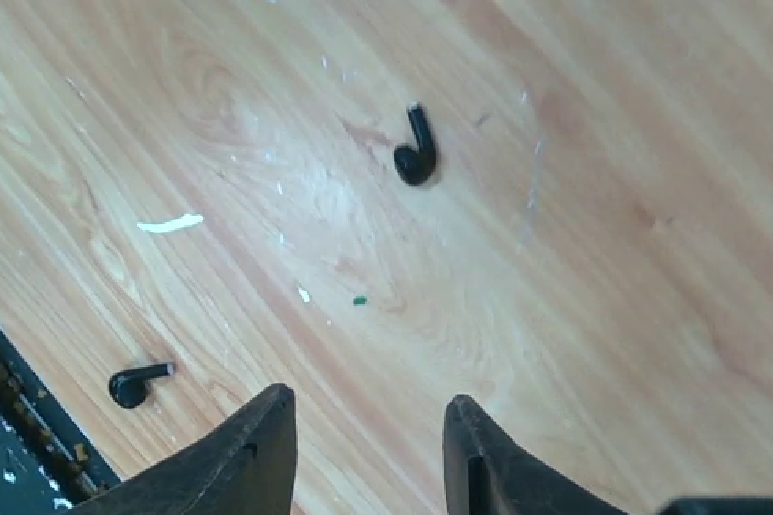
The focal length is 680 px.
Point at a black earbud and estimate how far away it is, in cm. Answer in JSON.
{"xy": [417, 159], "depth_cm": 26.6}
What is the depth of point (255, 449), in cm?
10.7
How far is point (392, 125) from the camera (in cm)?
27.2
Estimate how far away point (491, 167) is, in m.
0.263
